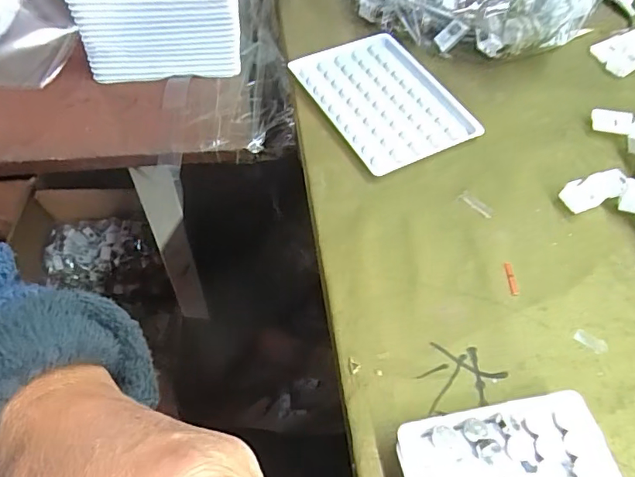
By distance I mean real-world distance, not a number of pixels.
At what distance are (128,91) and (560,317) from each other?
0.383m

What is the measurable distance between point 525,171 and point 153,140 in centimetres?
28.4

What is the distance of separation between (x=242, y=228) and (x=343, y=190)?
0.662 metres

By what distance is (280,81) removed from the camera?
439 millimetres

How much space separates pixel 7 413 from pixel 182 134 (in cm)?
27.1

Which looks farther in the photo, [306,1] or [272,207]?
[272,207]

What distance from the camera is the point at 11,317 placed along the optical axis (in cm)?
20.1

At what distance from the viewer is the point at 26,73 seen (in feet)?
1.484

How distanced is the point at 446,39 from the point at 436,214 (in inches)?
6.54

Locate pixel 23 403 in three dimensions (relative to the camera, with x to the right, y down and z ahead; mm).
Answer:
(-108, 60, 184)

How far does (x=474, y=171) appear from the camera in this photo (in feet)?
1.130

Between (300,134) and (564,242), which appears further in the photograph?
(300,134)

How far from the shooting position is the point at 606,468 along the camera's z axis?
9.02 inches

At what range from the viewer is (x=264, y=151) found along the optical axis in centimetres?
41.2

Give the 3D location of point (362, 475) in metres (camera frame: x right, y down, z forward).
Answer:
(0.021, 0.112, 0.236)

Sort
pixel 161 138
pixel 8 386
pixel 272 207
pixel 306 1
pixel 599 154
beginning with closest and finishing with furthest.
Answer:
1. pixel 8 386
2. pixel 599 154
3. pixel 161 138
4. pixel 306 1
5. pixel 272 207

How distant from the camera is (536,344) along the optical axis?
0.275 meters

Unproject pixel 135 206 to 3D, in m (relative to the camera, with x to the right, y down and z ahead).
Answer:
(-0.327, -0.058, 0.904)

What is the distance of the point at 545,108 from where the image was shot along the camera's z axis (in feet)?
1.274

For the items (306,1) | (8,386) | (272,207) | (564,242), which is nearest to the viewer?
(8,386)

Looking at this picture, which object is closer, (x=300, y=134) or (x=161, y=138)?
(x=300, y=134)

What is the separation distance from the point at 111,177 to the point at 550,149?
72.1 centimetres

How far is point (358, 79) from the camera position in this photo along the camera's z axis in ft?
1.268
